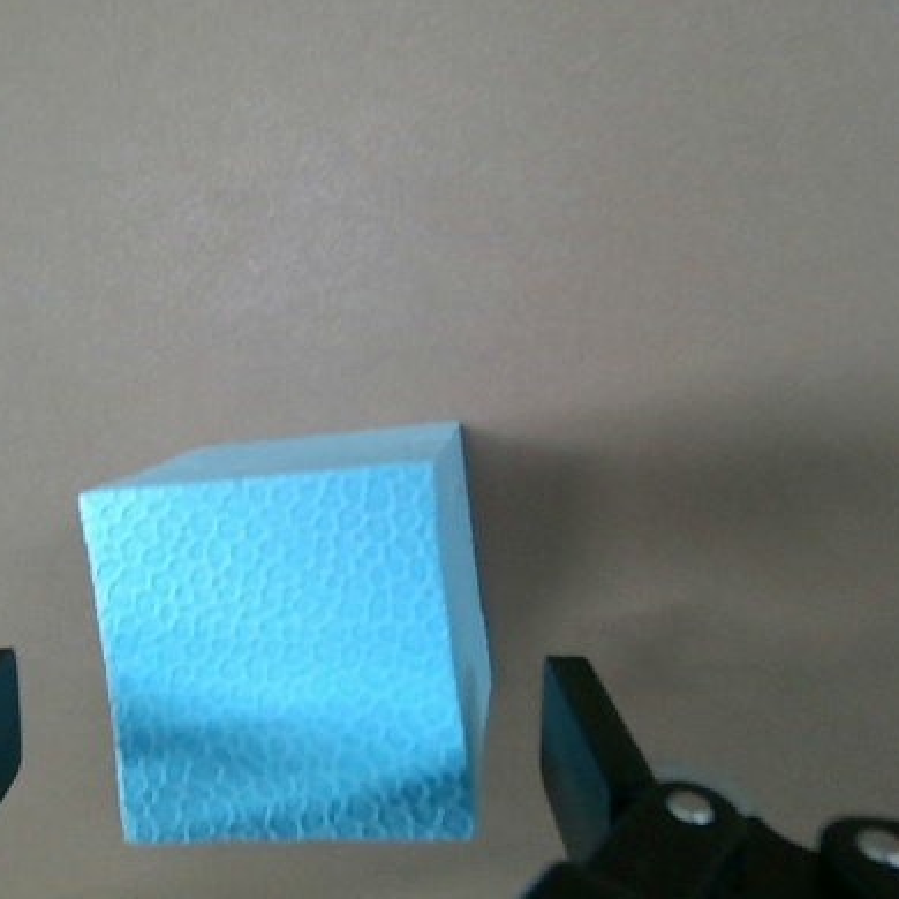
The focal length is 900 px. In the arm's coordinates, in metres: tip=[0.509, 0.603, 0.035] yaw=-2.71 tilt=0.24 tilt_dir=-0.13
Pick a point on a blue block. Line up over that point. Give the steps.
Blue block: pixel (286, 586)
Where the gripper would land: (288, 674)
Offset right in the image: about 0.007 m
Offset up in the image: about 0.022 m
Image right, in the arm's axes = (cos(yaw), sin(yaw)) = (cos(-2.71), sin(-2.71)) = (-0.908, -0.418)
Image up, in the arm's axes = (-sin(yaw), cos(yaw)) = (0.418, -0.908)
Move = offset right * image right + offset up * image up = 0.007 * (-0.908, -0.418) + 0.022 * (0.418, -0.908) = (0.003, -0.023) m
New position = tip + move = (0.509, 0.603) + (0.003, -0.023) = (0.512, 0.580) m
Length of the move = sqrt(0.003^2 + (-0.023)^2) = 0.023 m
Already lined up (within 0.02 m)? 0.023 >= 0.02, so no
